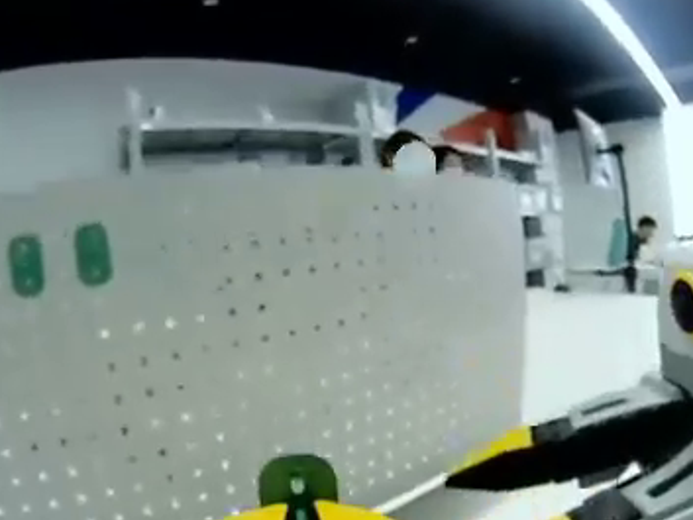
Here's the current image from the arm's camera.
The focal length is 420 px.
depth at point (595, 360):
83.9 cm
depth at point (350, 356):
38.5 cm
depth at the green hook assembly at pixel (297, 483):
10.8 cm
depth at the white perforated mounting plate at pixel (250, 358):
32.8 cm
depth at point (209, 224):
31.2 cm
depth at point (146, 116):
199.1 cm
